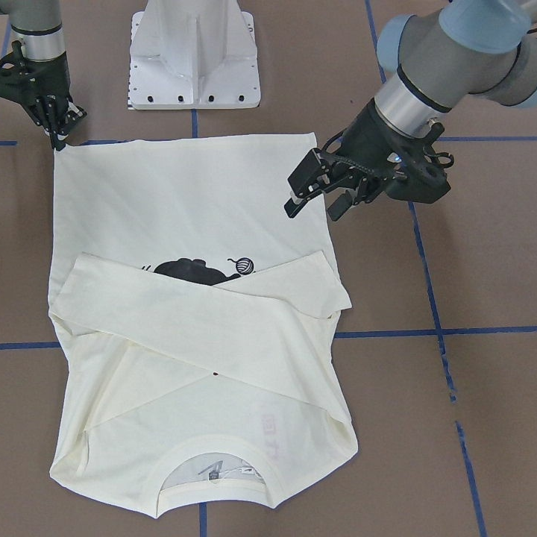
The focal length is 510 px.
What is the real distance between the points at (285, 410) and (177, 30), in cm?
70.0
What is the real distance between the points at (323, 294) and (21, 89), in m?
0.576
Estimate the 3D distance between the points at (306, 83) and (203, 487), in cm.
80.5
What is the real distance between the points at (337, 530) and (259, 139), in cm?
68.9
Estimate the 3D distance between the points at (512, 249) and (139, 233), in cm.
66.8
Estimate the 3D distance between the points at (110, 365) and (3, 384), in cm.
16.6
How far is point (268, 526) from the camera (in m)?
0.726
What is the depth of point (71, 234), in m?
0.898
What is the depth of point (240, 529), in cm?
72.3
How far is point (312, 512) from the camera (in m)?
0.737
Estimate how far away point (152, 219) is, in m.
0.915
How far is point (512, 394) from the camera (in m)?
0.816
